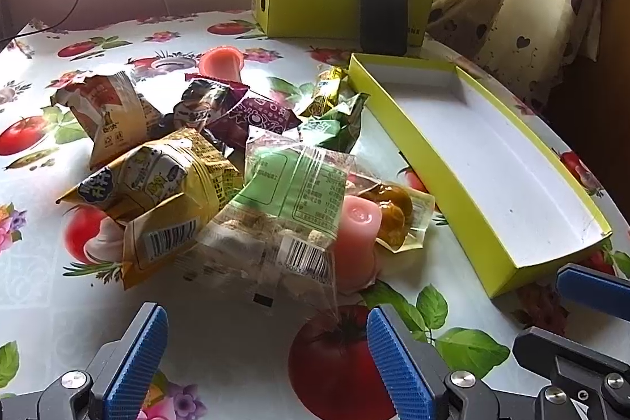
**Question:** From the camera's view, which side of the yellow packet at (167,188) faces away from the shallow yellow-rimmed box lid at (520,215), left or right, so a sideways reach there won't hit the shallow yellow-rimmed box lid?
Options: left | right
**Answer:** left

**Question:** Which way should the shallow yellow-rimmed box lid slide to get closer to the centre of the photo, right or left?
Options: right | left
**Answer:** left

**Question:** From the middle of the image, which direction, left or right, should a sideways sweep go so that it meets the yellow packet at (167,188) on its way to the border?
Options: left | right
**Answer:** left

